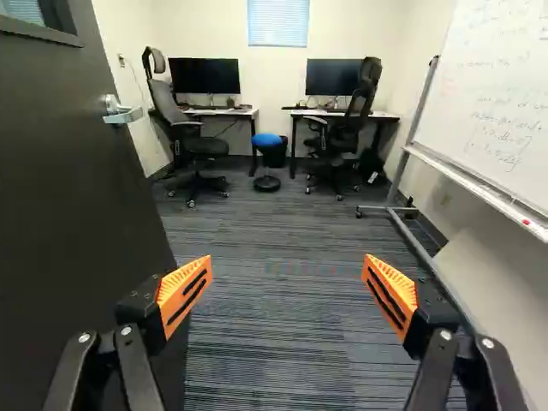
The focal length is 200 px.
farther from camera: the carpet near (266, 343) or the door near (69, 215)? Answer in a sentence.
From the camera's viewpoint, the farther of the carpet near (266, 343) and the door near (69, 215) is the carpet.
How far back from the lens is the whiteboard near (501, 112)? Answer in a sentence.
In camera coordinates, the whiteboard near (501, 112) has a depth of 33.6 in.
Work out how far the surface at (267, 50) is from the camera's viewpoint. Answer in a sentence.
Measured from the camera, the surface at (267, 50) is 99.3 in away.
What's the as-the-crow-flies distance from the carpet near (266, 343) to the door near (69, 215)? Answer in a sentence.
The actual distance between the carpet near (266, 343) and the door near (69, 215) is close to 37.9 in.
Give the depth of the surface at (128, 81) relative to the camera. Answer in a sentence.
The surface at (128, 81) appears at a camera distance of 81.6 in.
